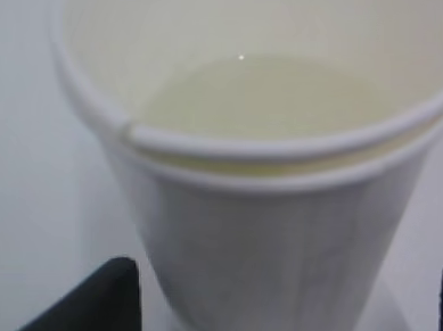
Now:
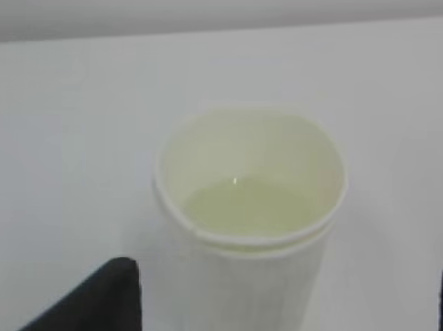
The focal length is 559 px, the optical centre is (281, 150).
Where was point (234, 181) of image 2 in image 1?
[242, 60]
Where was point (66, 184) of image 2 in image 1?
[3, 99]
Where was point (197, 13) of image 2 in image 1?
out of view
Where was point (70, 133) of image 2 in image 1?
[12, 32]
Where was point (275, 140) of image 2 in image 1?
out of view
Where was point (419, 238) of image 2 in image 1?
out of view
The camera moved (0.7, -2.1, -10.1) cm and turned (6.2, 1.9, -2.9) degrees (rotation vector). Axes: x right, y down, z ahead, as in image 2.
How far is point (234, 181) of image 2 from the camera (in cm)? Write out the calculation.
In image 1: (242, 60)
Lens distortion: small
Without the rotation = (242, 60) rotated by (-6.2, -1.9, 2.9) degrees = (227, 119)
Disparity in y = 119 − 181 = -62 px
Pixels from centre = 119 − 150 = -31 px
Depth = (focal length × move down − pixels from centre × move ahead) / disparity = (559 × (-2.1) − (-31) × (-10.1)) / (-62) = (-1173.9 − 313.1) / (-62) = -1487 / (-62) = 24.0 cm
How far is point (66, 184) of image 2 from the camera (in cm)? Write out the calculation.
In image 1: (3, 99)
Lens distortion: small
Without the rotation = (3, 99) rotated by (-6.2, -1.9, 2.9) degrees = (-17, 145)
Disparity in x = -17 − 66 = -83 px
Pixels from centre = -17 − 281 = -298 px
Depth = (focal length × move right − pixels from centre × move ahead) / disparity = (559 × 0.7 − (-298) × (-10.1)) / (-83) = (391.3 − 3009.8) / (-83) = -2618.5 / (-83) = 31.5 cm
